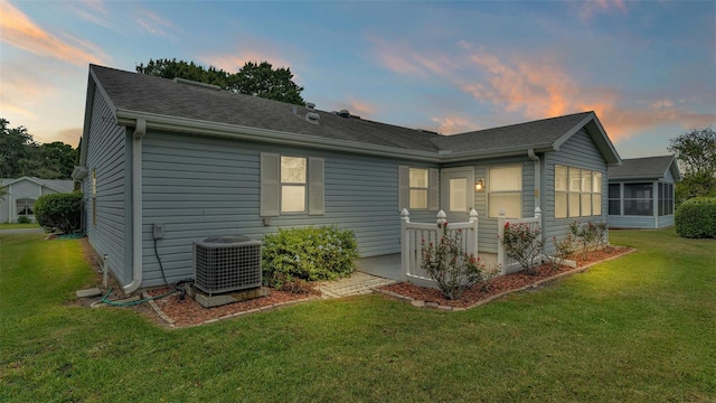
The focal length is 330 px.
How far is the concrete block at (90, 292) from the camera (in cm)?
514.6
